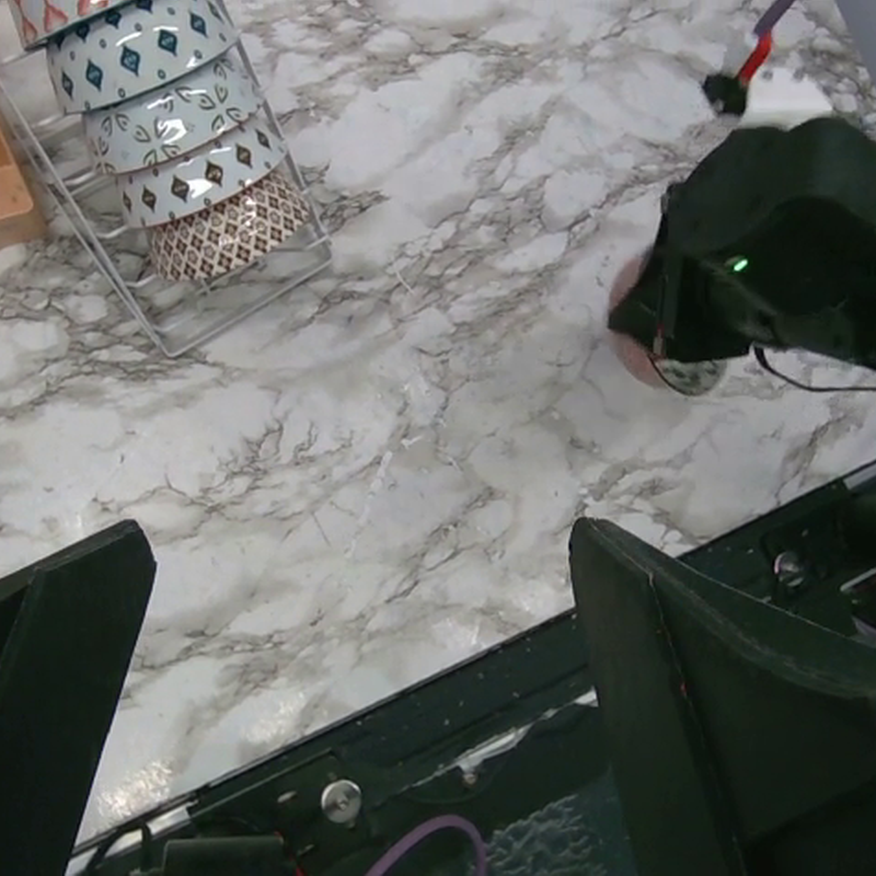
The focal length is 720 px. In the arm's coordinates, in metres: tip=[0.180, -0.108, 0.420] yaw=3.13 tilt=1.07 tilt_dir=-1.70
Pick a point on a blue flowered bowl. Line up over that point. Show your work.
Blue flowered bowl: at (157, 37)
Spot straight below the gripper: (265, 566)
Error right in the image ~ -0.076 m
Error up in the image ~ 0.278 m
Image right, in the arm's axes = (cos(yaw), sin(yaw)) = (cos(3.13), sin(3.13)) = (-1.000, 0.012)
Image up, in the arm's axes = (-sin(yaw), cos(yaw)) = (-0.012, -1.000)
Move = error right * image right + error up * image up = -0.076 * (-1.000, 0.012) + 0.278 * (-0.012, -1.000) = (0.073, -0.279) m
Target = tip + move = (0.180, -0.108) + (0.073, -0.279) = (0.253, -0.387) m
Distance to move = sqrt(0.073**2 + (-0.279)**2) = 0.288 m
Lined up before the move (within 0.02 m)? 0.288 >= 0.02, so no
